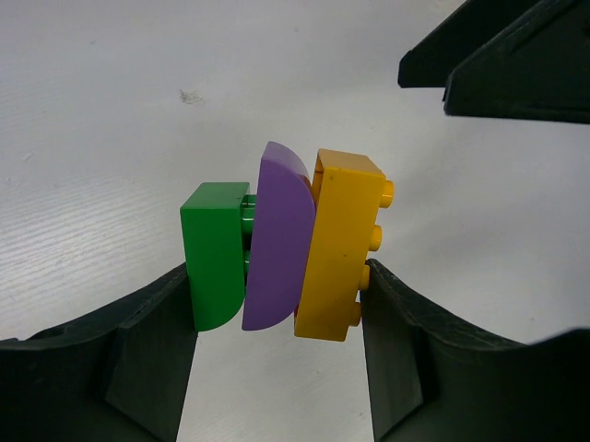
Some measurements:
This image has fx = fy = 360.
the depth at the green brick at (218, 214)?
The green brick at (218, 214) sits about 11.1 centimetres away.
Let's figure out how wide the purple rounded brick at (286, 207) is.
Best guess: 1.8 centimetres.
Length of the purple rounded brick at (286, 207) (longest side)?
I'd put the purple rounded brick at (286, 207) at 6.0 centimetres.
How far away from the viewer does the purple rounded brick at (286, 207) sit?
Depth: 11.0 centimetres.
